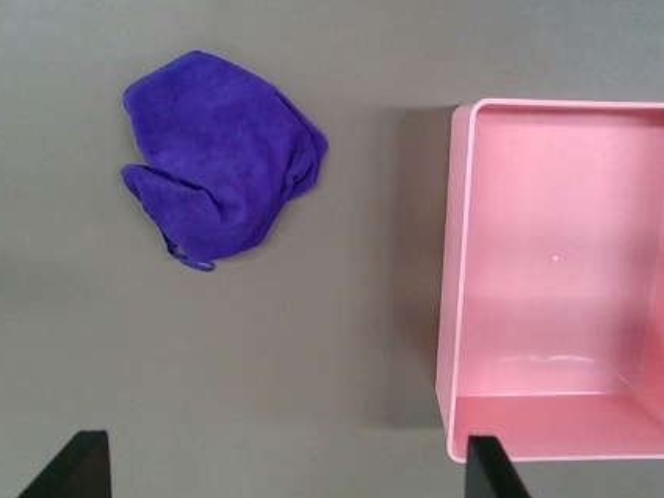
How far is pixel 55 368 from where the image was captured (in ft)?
2.037

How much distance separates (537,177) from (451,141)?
9.5 cm

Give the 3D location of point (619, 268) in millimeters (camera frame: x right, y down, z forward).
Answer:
(294, 20, 617)

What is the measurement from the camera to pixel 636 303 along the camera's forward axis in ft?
2.061

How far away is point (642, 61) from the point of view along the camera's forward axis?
0.561 meters

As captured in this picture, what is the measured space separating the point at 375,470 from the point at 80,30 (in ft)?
1.748

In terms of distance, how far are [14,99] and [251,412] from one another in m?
0.383

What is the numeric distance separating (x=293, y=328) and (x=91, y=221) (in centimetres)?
22.3

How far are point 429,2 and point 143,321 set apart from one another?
1.354 ft

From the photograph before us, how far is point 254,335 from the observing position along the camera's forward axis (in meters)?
0.621

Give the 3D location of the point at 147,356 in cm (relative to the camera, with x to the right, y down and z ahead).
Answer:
(-18.7, 10.9, 62.2)

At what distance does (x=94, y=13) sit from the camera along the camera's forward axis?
1.740 feet

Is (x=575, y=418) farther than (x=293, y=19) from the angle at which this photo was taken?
Yes

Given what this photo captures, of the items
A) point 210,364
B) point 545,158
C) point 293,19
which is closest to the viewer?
point 293,19

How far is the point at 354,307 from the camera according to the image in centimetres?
61.7

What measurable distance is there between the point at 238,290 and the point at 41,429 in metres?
0.260

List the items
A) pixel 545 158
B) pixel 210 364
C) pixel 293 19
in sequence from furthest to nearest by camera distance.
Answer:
1. pixel 210 364
2. pixel 545 158
3. pixel 293 19

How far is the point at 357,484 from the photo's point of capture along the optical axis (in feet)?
2.210

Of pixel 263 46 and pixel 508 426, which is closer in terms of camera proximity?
pixel 263 46

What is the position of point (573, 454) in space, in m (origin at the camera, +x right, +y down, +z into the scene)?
(0.219, 0.187, 0.553)

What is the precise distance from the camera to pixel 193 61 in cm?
53.6

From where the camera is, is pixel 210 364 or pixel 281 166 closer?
pixel 281 166

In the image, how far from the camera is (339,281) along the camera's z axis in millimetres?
608
